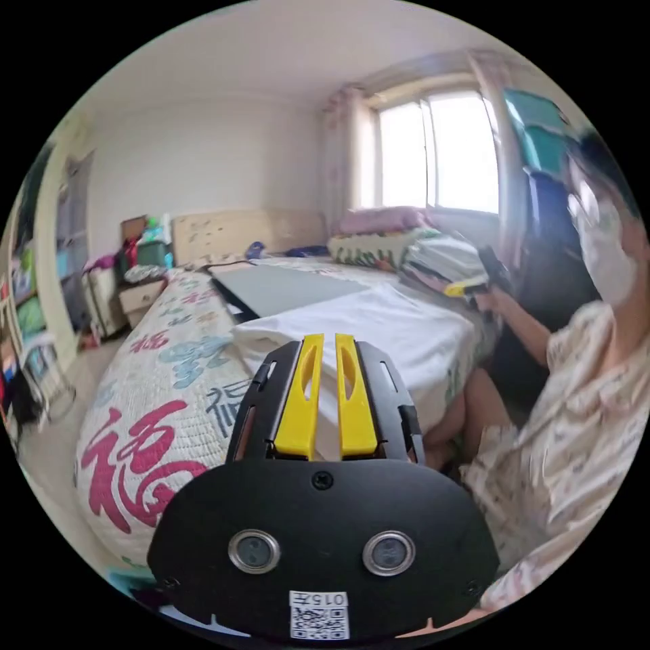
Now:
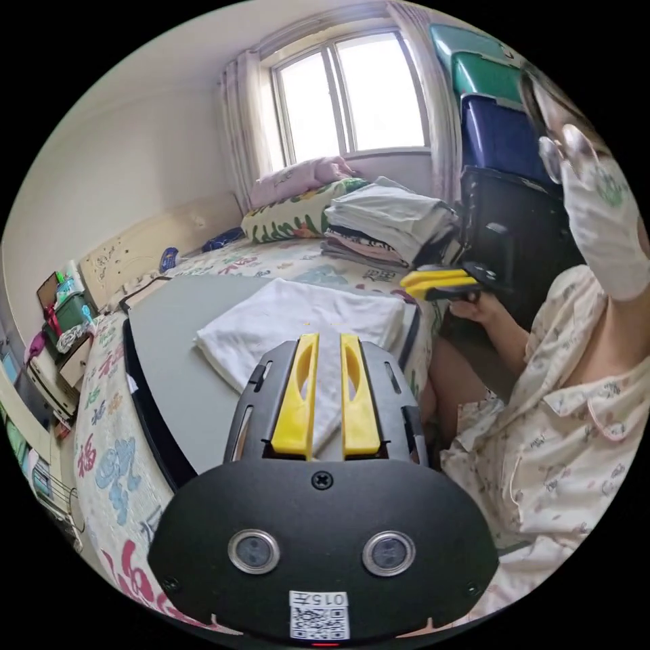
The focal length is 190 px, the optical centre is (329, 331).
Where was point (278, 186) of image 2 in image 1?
[369, 220]
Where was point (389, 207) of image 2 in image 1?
[458, 255]
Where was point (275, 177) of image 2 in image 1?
[367, 212]
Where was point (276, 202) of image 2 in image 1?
[364, 232]
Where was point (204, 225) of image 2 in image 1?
[291, 235]
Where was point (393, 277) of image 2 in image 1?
[451, 307]
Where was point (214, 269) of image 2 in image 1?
[303, 269]
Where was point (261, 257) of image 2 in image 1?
[346, 271]
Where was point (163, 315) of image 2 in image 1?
[260, 284]
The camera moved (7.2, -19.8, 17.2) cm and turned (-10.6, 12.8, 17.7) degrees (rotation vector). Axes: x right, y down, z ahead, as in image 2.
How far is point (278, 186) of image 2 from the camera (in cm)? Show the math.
In image 1: (369, 220)
Lens distortion: too large to triangulate
Depth by eye ~ 127.2 cm
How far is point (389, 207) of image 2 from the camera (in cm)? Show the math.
In image 1: (458, 255)
Lens distortion: too large to triangulate
Depth by eye ~ 59.7 cm
